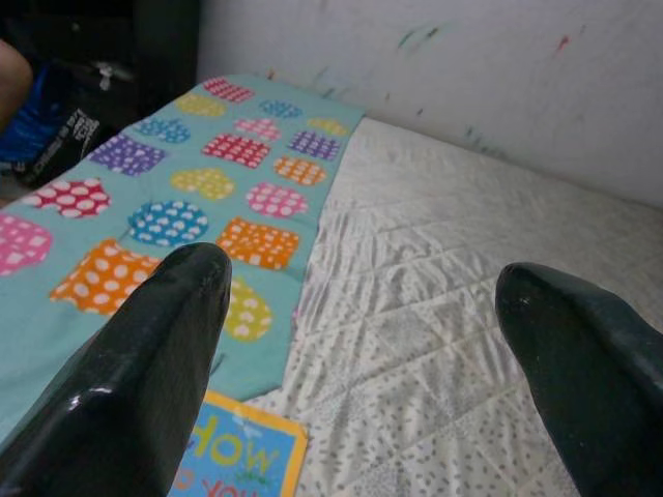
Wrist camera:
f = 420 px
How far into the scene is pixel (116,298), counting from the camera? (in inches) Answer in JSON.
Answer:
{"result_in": 21.7}
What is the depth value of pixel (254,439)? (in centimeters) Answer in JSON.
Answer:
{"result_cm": 44.2}
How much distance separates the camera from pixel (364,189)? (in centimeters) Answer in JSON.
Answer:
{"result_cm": 98.4}
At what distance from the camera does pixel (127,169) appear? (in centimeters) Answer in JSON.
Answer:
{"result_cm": 80.2}
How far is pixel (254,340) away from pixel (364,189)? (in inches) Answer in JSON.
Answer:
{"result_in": 20.9}
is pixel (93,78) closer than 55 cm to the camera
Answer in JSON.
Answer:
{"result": false}
